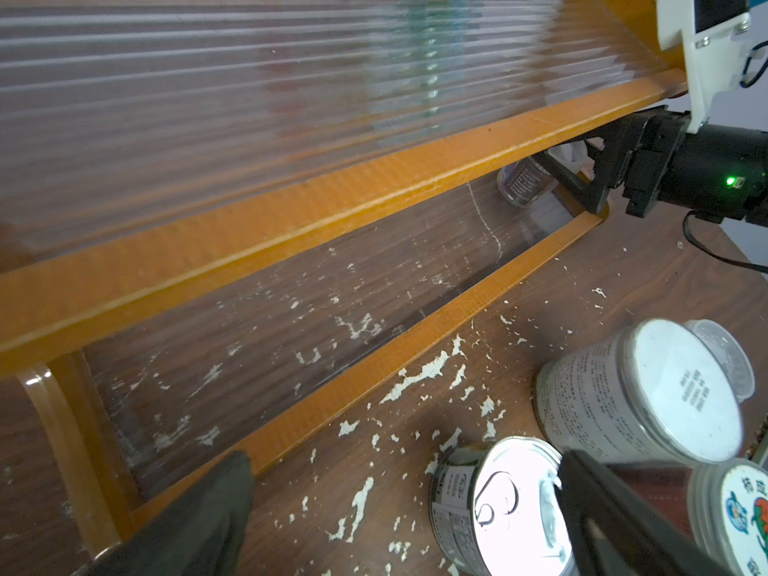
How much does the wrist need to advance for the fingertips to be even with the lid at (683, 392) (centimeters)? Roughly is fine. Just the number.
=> 9
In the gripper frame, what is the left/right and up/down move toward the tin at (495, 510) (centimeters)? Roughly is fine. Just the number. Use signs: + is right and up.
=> [5, -9]
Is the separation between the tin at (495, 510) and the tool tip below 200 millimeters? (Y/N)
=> Y
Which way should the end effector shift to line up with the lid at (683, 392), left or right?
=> right
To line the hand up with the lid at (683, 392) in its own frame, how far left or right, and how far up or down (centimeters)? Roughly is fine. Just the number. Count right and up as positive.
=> [17, -6]
